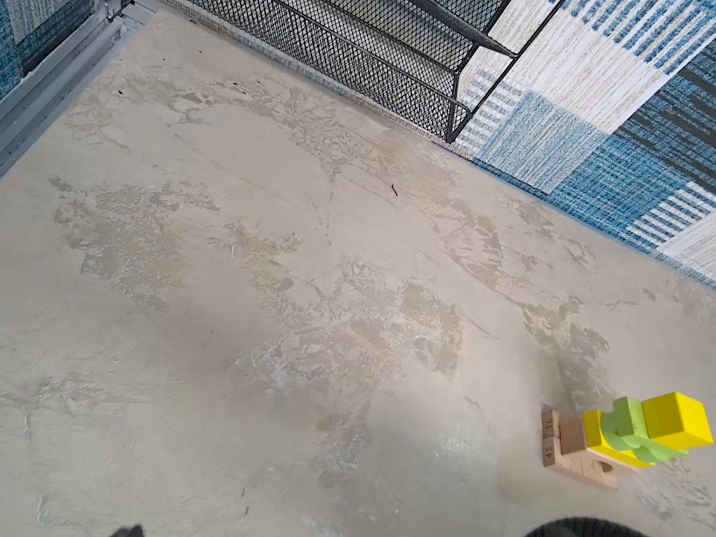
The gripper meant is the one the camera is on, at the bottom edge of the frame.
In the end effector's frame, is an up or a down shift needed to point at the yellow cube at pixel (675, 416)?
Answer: down
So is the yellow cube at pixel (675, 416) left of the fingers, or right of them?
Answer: right
